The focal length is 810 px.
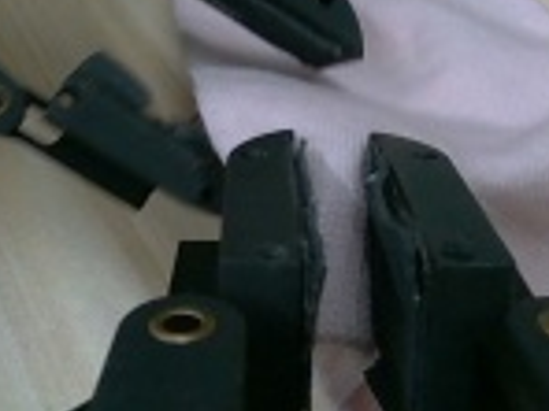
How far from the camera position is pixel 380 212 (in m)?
0.088

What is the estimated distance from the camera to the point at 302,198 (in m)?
0.090

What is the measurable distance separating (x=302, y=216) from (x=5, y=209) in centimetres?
13.1

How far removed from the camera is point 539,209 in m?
0.109

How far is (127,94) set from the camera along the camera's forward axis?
0.431ft

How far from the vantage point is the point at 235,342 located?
6.7cm

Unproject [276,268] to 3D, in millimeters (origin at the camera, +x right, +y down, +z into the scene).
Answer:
(0, 6, 74)

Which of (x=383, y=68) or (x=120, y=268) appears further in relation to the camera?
(x=120, y=268)

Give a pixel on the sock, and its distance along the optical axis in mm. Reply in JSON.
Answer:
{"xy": [513, 98], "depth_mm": 127}

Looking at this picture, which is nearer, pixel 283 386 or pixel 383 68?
pixel 283 386

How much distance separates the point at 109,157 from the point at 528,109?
0.218 ft

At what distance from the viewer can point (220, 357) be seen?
6.5 centimetres

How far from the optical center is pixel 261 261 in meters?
0.075

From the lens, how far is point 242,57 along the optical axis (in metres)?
0.143

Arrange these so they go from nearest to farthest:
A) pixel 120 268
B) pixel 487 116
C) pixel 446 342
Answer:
pixel 446 342 → pixel 487 116 → pixel 120 268

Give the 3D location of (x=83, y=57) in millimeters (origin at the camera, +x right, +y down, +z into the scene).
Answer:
(-50, -39, 210)

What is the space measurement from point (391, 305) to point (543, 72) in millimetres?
68

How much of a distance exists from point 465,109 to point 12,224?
0.382 ft
